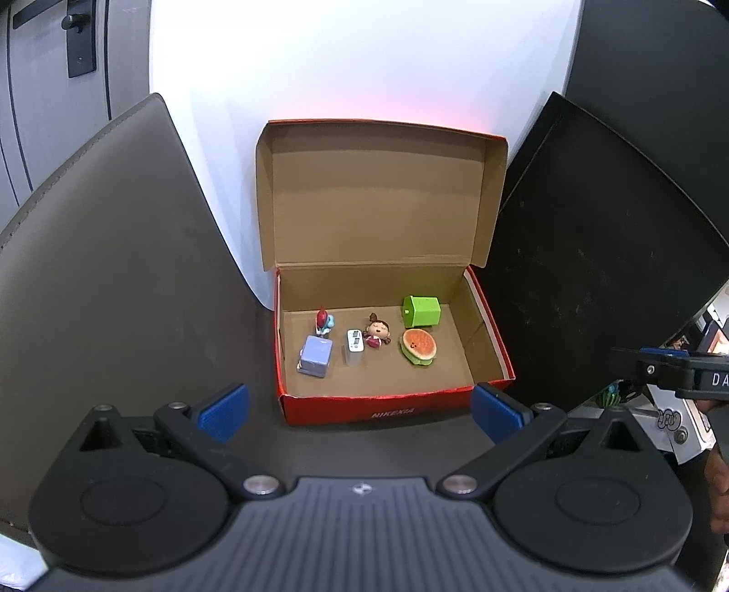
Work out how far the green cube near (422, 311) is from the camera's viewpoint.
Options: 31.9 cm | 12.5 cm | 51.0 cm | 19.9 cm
51.0 cm
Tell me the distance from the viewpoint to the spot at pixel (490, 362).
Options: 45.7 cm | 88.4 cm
45.7 cm
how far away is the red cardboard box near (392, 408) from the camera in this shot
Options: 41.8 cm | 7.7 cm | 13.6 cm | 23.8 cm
41.8 cm
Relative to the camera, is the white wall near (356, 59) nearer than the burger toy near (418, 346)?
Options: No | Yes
Yes
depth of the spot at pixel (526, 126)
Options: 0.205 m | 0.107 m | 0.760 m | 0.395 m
0.395 m
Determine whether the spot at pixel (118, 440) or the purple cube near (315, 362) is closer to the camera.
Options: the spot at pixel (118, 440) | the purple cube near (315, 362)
the spot at pixel (118, 440)
